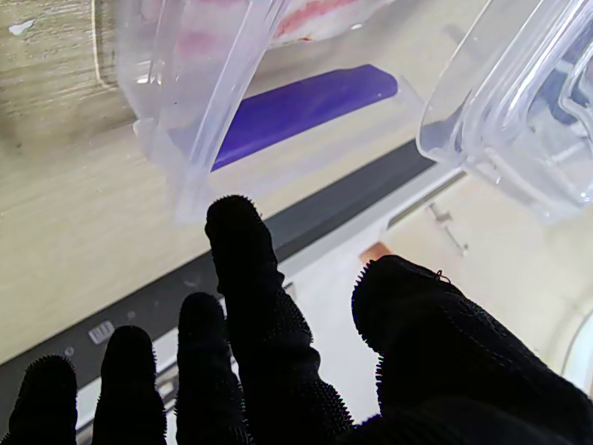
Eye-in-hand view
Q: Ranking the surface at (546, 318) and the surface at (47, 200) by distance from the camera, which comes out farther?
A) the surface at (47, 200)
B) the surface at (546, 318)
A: B)
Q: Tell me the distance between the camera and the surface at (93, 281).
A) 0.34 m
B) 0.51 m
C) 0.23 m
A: A)
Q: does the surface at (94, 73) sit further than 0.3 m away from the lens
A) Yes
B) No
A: B)
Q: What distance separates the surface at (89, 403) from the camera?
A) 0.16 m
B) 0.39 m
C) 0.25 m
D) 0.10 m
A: B)
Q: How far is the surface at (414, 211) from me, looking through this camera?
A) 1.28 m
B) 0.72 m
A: B)
